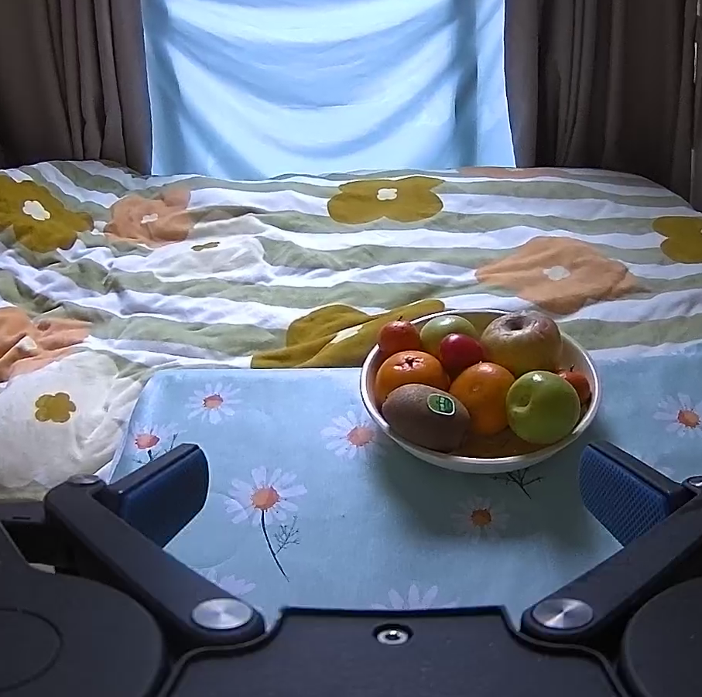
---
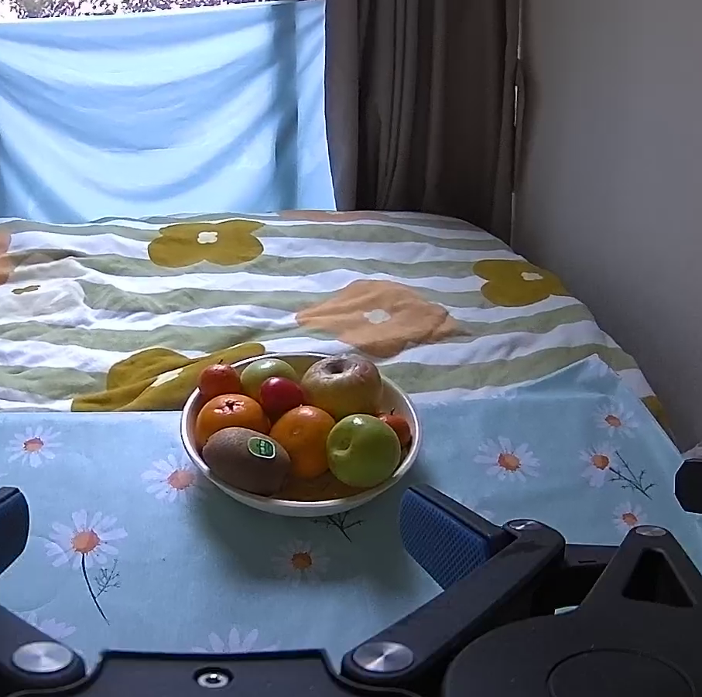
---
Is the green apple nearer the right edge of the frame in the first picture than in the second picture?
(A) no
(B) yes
B
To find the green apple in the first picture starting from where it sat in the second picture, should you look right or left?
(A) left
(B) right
B
